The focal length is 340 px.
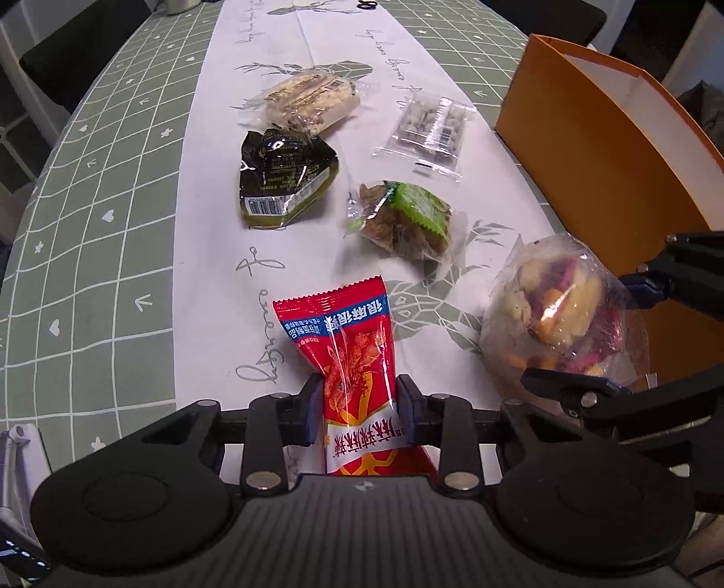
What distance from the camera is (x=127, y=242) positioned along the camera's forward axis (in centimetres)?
21.7

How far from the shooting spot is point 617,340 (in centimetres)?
13.2

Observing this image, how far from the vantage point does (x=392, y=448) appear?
0.135 metres

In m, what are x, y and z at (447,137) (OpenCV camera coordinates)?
(0.070, -0.137, 0.252)

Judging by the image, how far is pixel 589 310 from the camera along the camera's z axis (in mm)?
136

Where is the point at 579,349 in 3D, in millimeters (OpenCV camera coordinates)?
(101, 22, 134)

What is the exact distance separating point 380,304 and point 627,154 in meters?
0.197

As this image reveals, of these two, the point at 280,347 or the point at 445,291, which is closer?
the point at 280,347

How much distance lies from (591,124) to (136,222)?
0.358m

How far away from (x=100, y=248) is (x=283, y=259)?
0.165m

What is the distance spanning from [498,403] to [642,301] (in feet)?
0.342

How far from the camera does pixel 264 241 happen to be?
22.1 centimetres

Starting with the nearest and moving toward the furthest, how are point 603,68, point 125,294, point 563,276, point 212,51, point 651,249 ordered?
1. point 563,276
2. point 651,249
3. point 125,294
4. point 603,68
5. point 212,51

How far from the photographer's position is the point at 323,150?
22.4cm

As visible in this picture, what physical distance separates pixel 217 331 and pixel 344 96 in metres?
0.217

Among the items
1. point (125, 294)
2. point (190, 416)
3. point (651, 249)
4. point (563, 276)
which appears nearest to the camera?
point (190, 416)

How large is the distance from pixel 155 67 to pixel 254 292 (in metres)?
0.428

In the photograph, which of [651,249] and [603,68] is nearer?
[651,249]

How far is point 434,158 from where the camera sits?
0.258m

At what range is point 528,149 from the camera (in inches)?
10.05

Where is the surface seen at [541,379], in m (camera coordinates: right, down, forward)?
(0.083, 0.036, 0.139)

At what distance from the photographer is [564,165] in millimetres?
223
